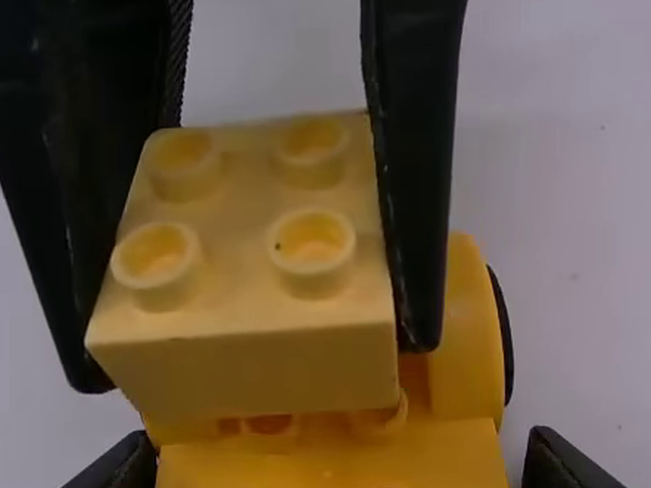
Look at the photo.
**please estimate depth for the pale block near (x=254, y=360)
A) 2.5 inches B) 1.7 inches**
A) 2.5 inches

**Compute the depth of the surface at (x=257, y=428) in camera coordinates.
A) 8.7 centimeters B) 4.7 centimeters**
A) 8.7 centimeters

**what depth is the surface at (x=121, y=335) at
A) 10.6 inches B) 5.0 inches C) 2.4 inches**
C) 2.4 inches

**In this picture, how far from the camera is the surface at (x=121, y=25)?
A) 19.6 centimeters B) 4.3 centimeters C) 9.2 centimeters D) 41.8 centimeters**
C) 9.2 centimeters

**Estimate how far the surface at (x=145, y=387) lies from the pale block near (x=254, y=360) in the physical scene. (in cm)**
1.4 centimeters

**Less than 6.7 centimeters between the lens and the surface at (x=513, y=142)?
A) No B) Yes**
A) No

